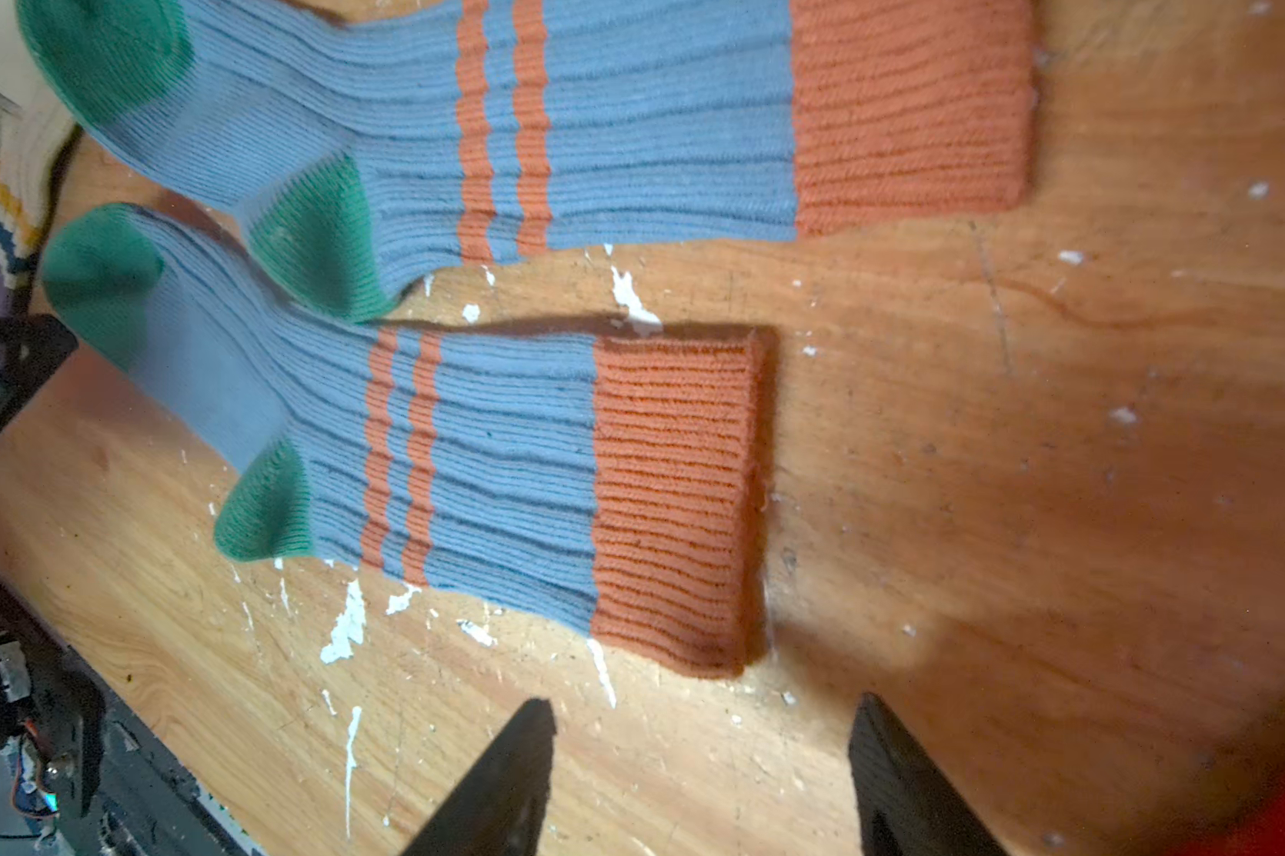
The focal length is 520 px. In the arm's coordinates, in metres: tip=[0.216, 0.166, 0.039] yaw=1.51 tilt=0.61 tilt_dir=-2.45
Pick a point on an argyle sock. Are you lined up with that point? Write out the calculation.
Argyle sock: at (527, 119)
Where the gripper would land if lowered straight down: (754, 666)
Gap right in the picture: about -0.055 m
Gap up in the picture: about 0.121 m
Picture right, in the arm's axes = (cos(yaw), sin(yaw)) = (cos(1.51), sin(1.51)) = (0.061, 0.998)
Picture up, in the arm's axes = (-sin(yaw), cos(yaw)) = (-0.998, 0.061)
Move = gap right * picture right + gap up * picture up = -0.055 * (0.061, 0.998) + 0.121 * (-0.998, 0.061) = (-0.124, -0.048) m
Goal = tip + move = (0.216, 0.166) + (-0.124, -0.048) = (0.092, 0.118) m
Length of the move = sqrt((-0.124)^2 + (-0.048)^2) = 0.133 m
Lined up (within 0.02 m)? 0.133 >= 0.02, so no
